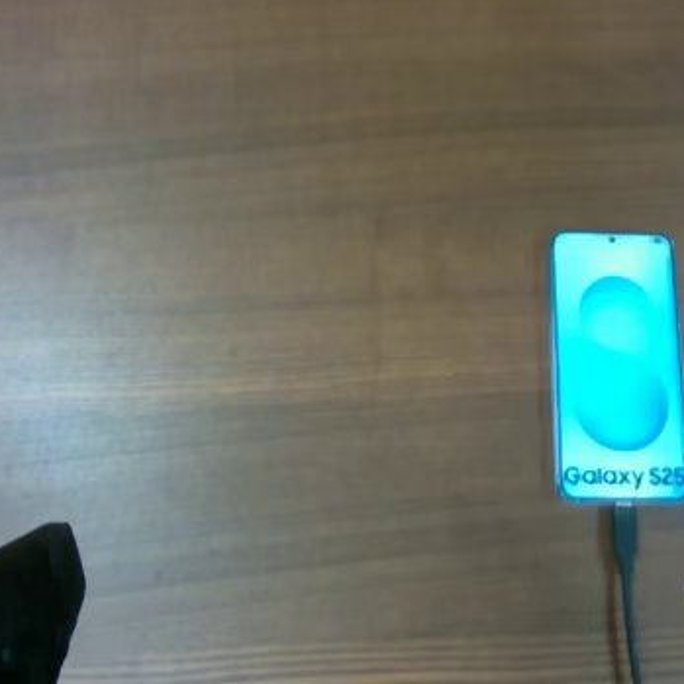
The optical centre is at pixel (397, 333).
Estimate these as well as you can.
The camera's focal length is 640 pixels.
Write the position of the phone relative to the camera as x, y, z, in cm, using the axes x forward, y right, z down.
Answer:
[33.8, 11.9, 2.6]
